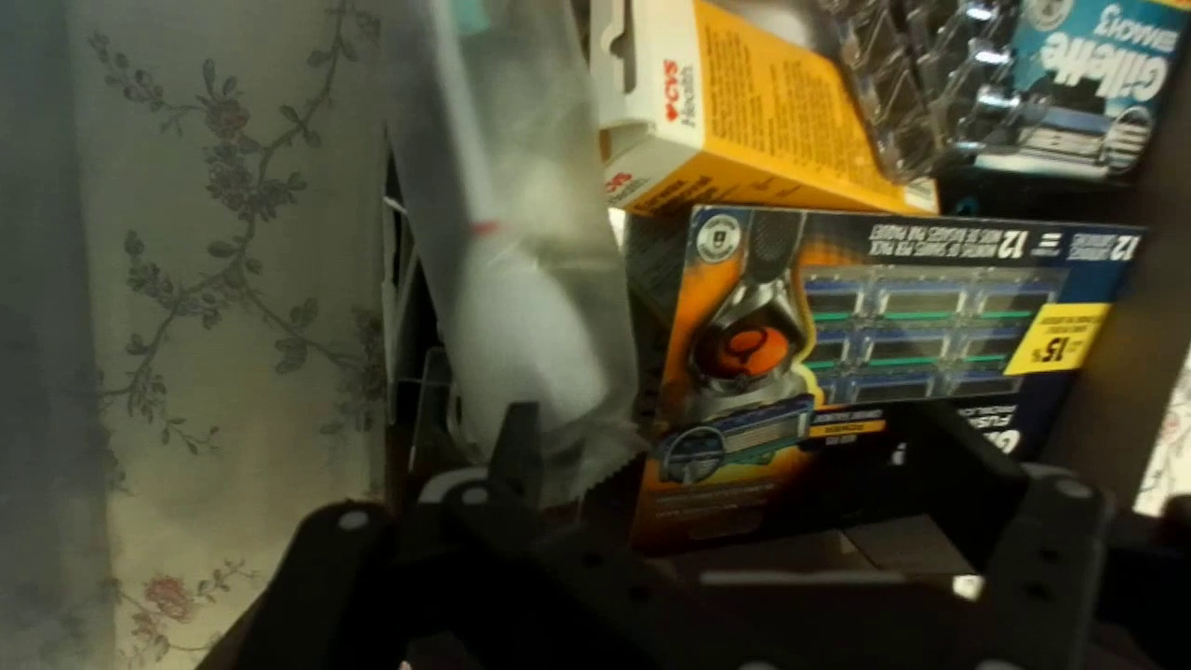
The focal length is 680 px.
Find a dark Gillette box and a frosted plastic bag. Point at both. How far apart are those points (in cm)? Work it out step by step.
Dark Gillette box: pixel (821, 314), depth ≈ 22.8 cm
Frosted plastic bag: pixel (486, 71), depth ≈ 15.7 cm
Gap across the image ≈ 11.4 cm
Depth gap = 22.8 − 15.7 = 7.1 cm
Distance = √(gap across the image² + depth gap²) = √(11.4² + 7.1²) = 13.4 cm
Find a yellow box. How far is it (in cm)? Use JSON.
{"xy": [733, 131], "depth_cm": 19.1}
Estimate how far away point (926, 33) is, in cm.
21.1
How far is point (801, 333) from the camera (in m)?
0.23
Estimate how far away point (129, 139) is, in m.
0.25
